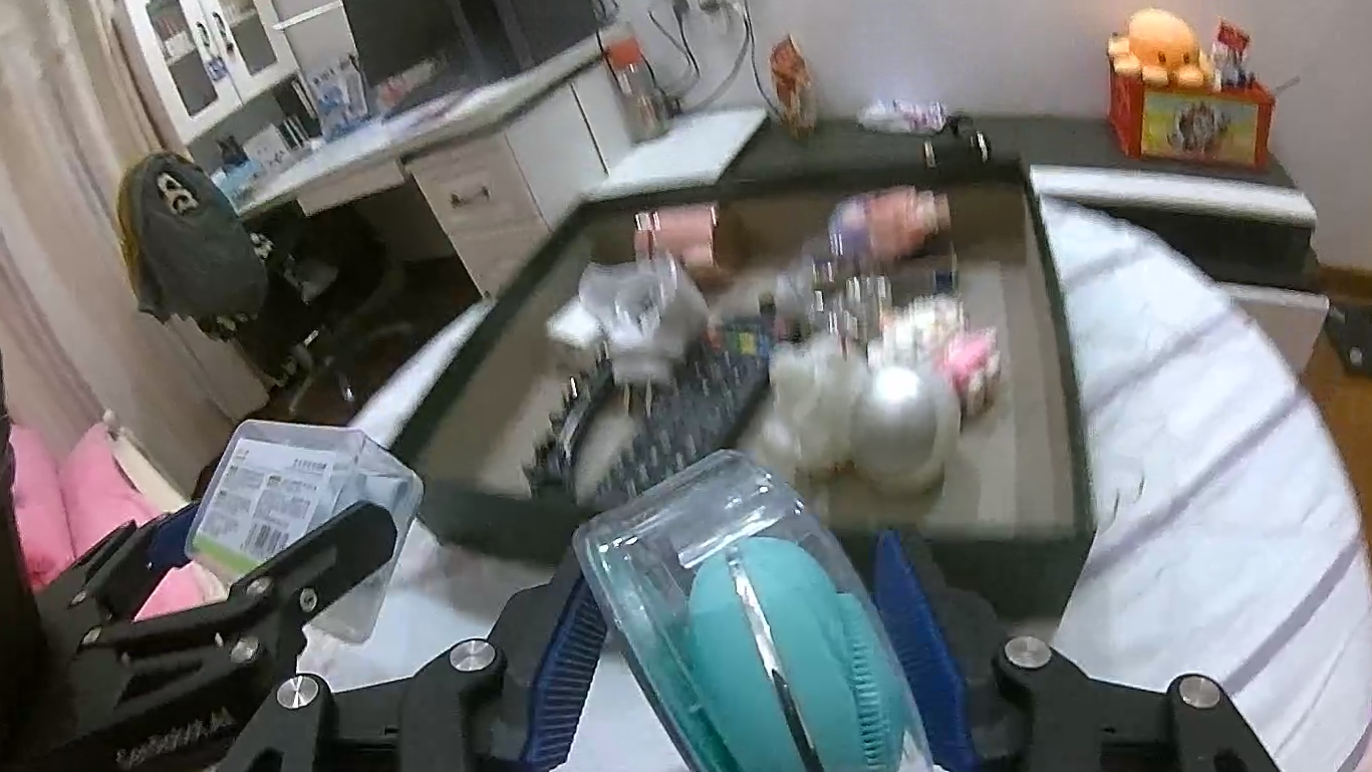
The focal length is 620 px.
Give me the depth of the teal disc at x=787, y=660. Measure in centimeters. Close to 8 centimeters.
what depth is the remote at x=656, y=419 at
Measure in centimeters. 27 centimeters.
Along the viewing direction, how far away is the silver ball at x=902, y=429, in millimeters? Roughly 210 millimeters.
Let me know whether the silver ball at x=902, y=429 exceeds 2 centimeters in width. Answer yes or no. yes
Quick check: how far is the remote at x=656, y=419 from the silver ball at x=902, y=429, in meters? Estimated: 0.11 meters.
